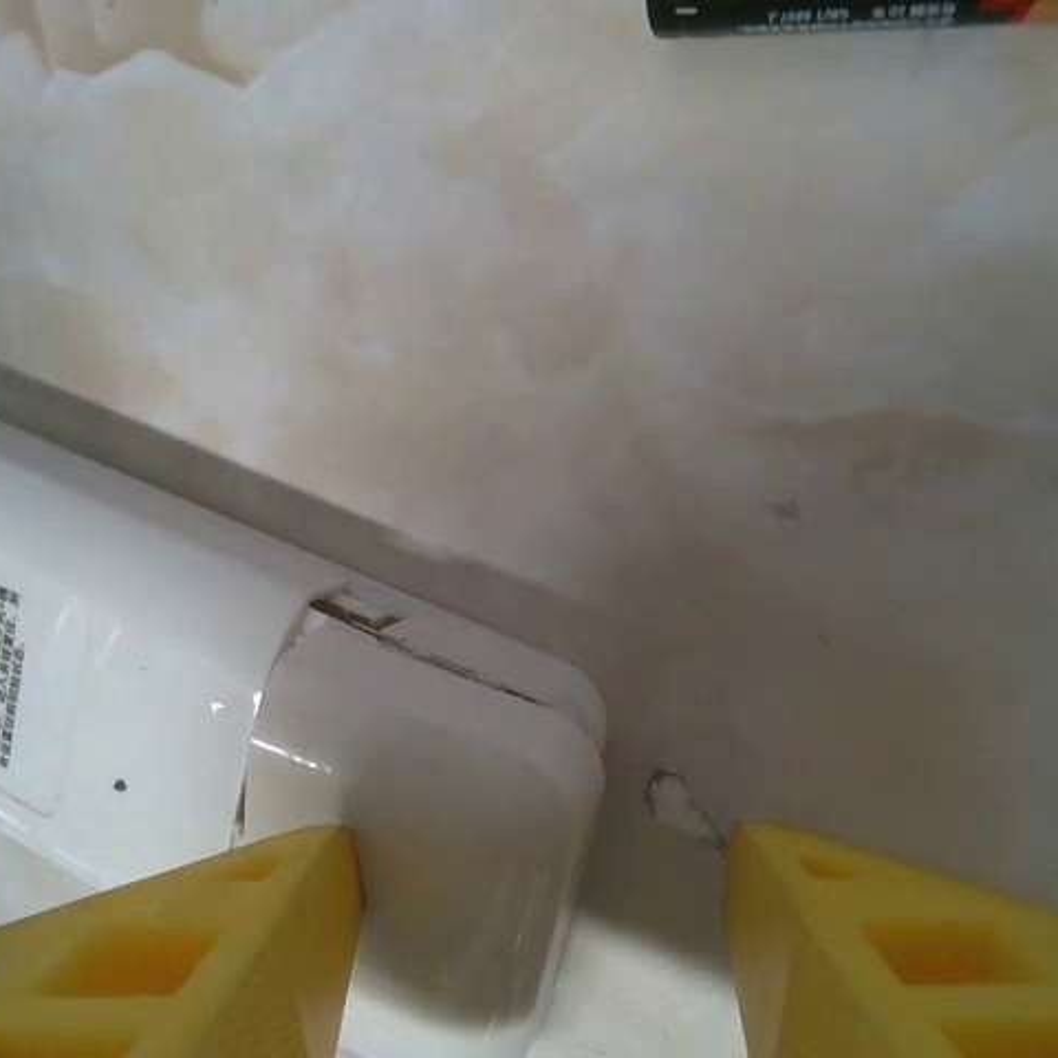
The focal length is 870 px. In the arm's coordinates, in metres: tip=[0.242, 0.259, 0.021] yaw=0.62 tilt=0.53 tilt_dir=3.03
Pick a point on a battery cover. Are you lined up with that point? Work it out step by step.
Battery cover: pixel (428, 818)
Where the gripper would land: (541, 866)
Offset right in the picture ≈ -0.008 m
Offset up in the picture ≈ 0.007 m
Picture right, in the arm's axes = (cos(yaw), sin(yaw)) = (cos(0.62), sin(0.62)) = (0.814, 0.581)
Picture up, in the arm's axes = (-sin(yaw), cos(yaw)) = (-0.581, 0.814)
Move = offset right × picture right + offset up × picture up = -0.008 × (0.814, 0.581) + 0.007 × (-0.581, 0.814) = (-0.011, 0.001) m
Goal = tip + move = (0.242, 0.259) + (-0.011, 0.001) = (0.231, 0.260) m
Distance to move = √((-0.011)² + 0.001²) = 0.011 m
Lined up (within 0.02 m)? 0.011 < 0.02, so yes
